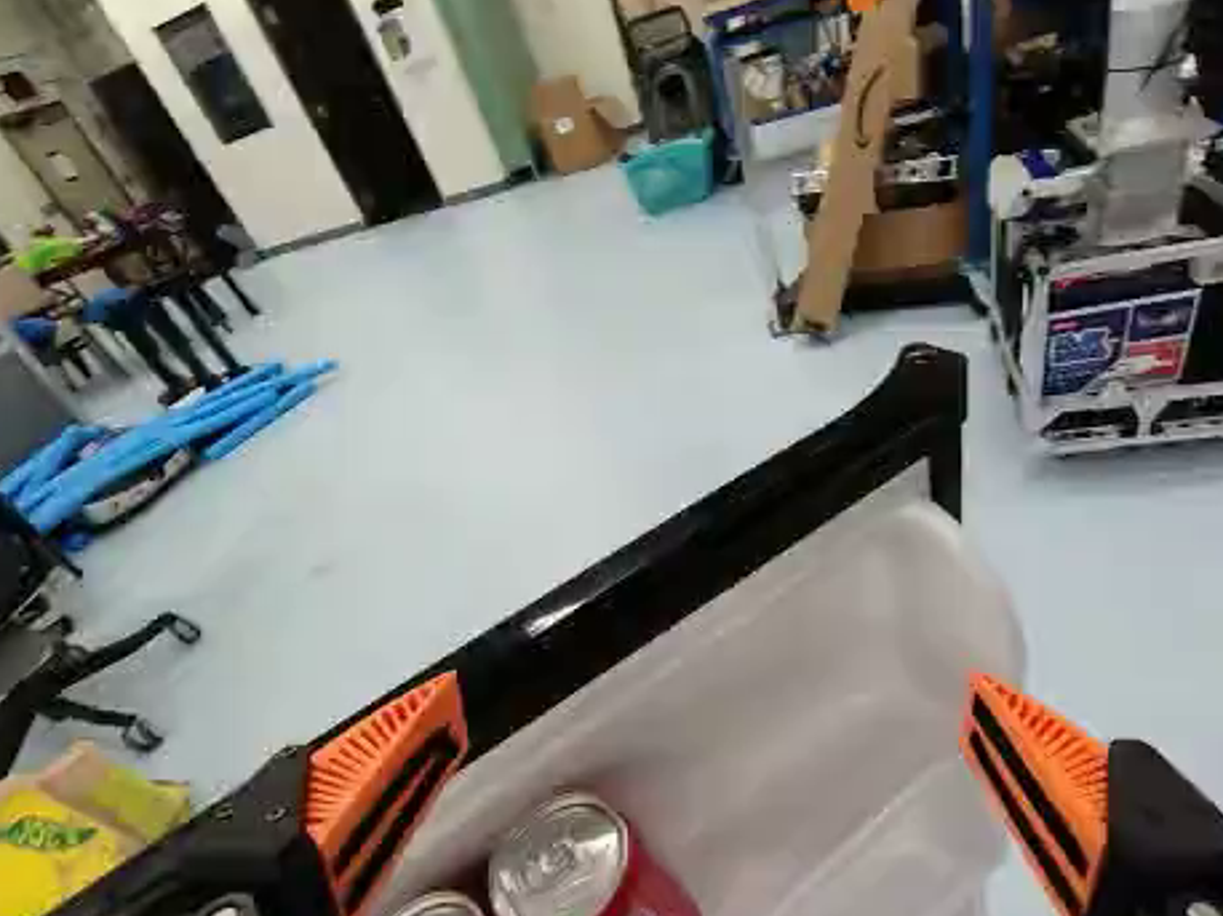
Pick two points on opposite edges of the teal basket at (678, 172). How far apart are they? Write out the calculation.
Real size ≈ 48.9 cm
Endpoints: (631, 188), (712, 161)
Size in the image = √((712 − 631)² + (188 − 161)²) = 85 px
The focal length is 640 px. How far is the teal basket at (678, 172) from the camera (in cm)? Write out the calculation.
Depth = focal length × real size ÷ size in the image = 640 × 48.9 ÷ 85 = 368.2 cm
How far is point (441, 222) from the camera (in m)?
5.634
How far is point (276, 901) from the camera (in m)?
0.111
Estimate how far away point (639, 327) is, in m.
2.606
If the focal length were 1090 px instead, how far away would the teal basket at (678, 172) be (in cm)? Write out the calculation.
Depth = focal length × real size ÷ size in the image = 1090 × 48.9 ÷ 85 = 627.1 cm
